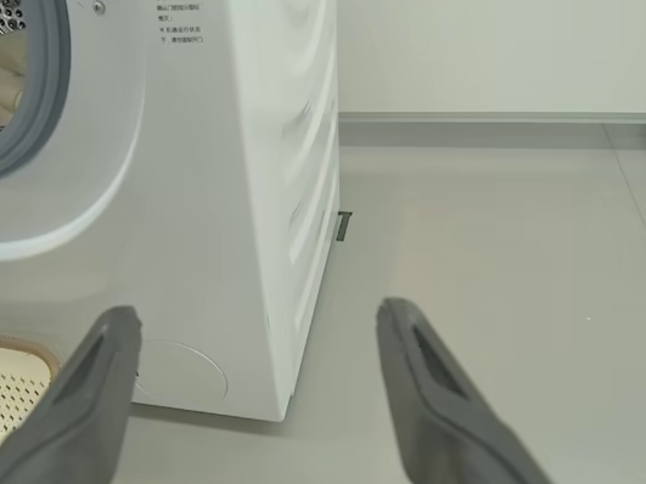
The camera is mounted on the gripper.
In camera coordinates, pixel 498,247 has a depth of 90.9 cm.
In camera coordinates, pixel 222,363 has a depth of 58.5 cm.
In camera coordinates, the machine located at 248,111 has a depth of 42.6 cm.
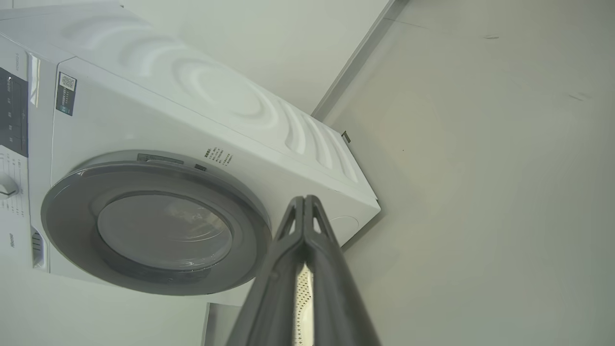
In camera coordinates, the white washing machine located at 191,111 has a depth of 42.4 cm.
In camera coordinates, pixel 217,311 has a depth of 146.9 cm.
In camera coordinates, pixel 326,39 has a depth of 94.8 cm.
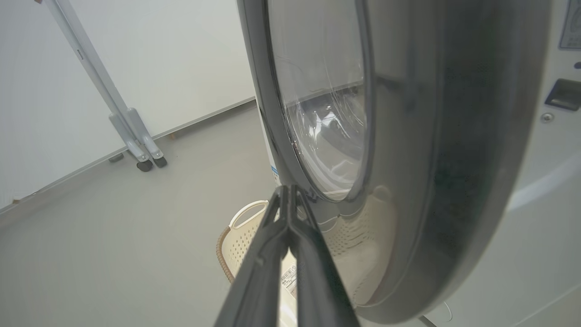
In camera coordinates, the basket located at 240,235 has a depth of 55.5 cm.
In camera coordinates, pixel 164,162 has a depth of 104.3 cm.
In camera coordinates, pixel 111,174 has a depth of 101.6 cm.
